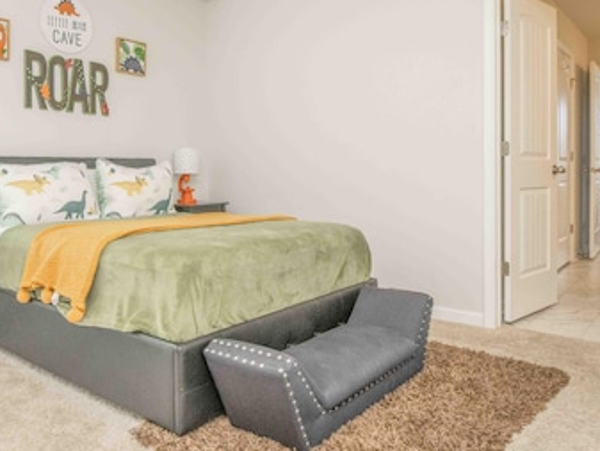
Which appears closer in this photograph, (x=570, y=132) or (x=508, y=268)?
(x=508, y=268)

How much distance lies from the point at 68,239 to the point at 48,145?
62.7 inches

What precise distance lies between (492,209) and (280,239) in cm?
160

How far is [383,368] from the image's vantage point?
7.54ft

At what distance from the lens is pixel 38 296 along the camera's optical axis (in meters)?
2.60

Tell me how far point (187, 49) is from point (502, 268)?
3.13 metres

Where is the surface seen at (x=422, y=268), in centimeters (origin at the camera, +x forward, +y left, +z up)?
(384, -82, -28)

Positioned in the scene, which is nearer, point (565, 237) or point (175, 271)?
point (175, 271)

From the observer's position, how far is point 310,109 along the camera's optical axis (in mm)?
4271

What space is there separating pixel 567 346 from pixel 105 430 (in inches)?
97.0

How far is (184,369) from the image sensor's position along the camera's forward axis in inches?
79.4

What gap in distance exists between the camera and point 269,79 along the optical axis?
4.48m

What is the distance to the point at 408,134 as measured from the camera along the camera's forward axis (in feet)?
12.5

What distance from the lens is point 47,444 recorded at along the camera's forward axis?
1.97 m

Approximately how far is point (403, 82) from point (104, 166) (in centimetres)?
214

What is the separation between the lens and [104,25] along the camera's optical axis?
401 centimetres

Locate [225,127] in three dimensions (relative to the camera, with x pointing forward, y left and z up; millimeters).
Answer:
(4828, 675, 881)

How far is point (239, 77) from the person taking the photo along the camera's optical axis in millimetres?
4683

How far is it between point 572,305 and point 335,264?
2281mm

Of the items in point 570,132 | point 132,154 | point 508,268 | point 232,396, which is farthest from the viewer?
point 570,132

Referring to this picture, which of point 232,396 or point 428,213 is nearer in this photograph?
point 232,396

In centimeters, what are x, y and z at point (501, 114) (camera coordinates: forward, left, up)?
(351, -125, 70)

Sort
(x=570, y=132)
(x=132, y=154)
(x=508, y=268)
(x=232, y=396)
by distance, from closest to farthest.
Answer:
(x=232, y=396), (x=508, y=268), (x=132, y=154), (x=570, y=132)
